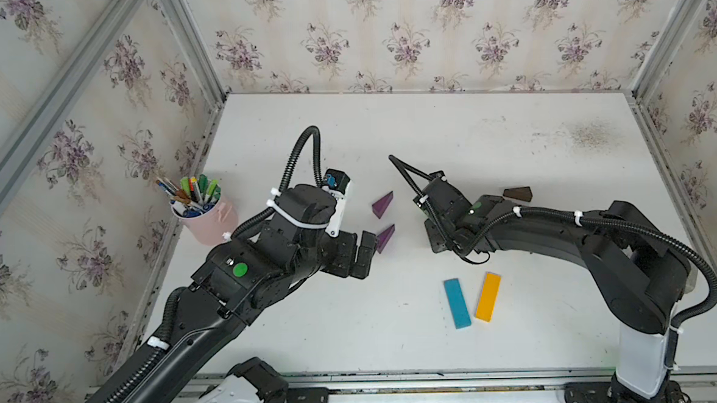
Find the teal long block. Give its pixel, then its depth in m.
(453, 289), 0.867 m
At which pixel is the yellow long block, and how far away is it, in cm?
(487, 298), 86.9 cm
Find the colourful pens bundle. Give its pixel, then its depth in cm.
(197, 196), 89.9 cm
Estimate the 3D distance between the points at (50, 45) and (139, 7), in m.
0.193
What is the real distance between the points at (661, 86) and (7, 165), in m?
1.365
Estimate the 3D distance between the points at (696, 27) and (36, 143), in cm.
129.7
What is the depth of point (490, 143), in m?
1.120
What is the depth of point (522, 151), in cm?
110.9
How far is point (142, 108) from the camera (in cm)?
93.9
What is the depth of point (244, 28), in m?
1.104
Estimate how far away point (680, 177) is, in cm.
111.6
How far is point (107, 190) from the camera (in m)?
0.826
